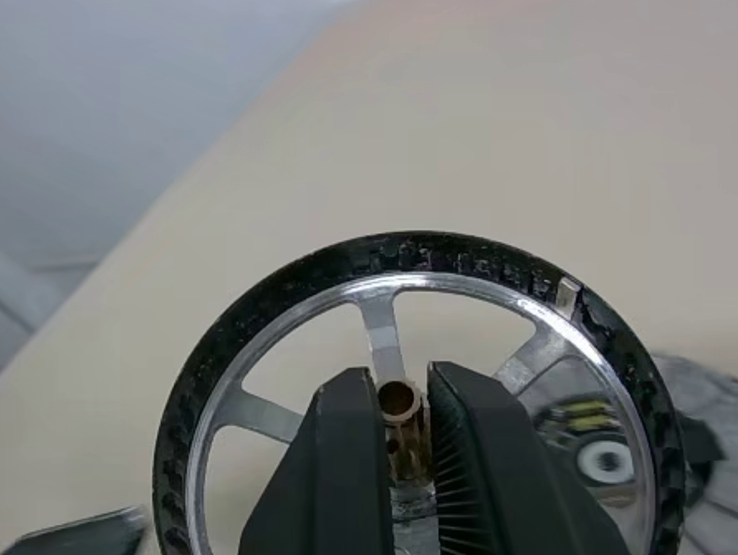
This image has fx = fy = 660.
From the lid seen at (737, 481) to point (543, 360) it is 91 millimeters.
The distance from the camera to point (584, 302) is 106 millimeters.
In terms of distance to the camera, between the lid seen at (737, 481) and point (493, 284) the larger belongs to the lid seen at (737, 481).
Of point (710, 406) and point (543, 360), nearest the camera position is point (543, 360).
